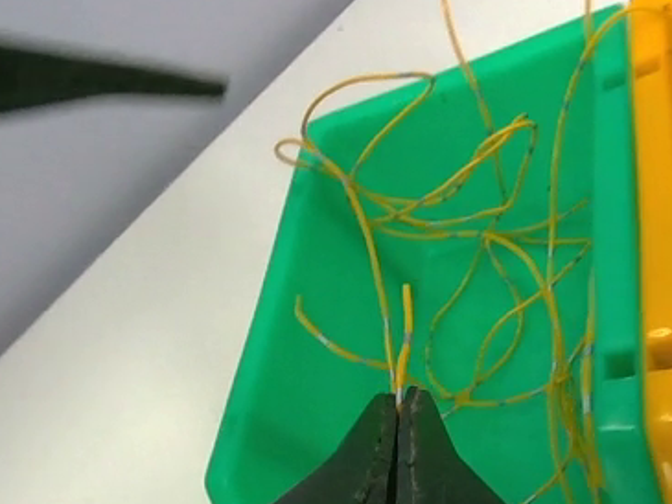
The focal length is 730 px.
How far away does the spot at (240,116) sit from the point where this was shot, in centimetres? 51.3
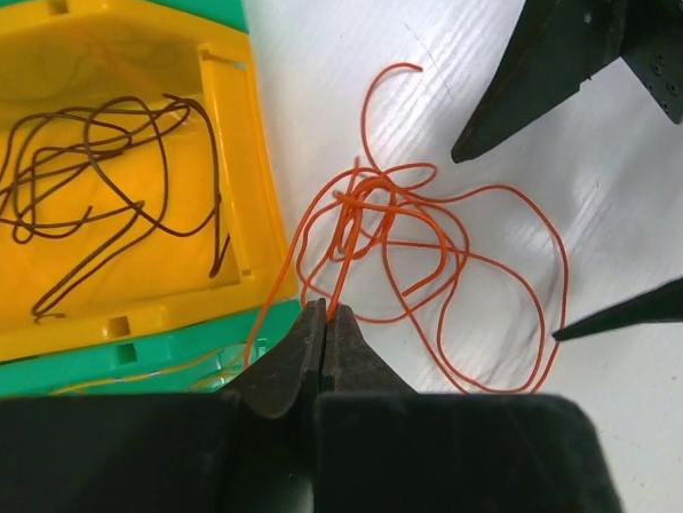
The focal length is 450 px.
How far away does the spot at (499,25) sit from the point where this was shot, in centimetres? 22.7
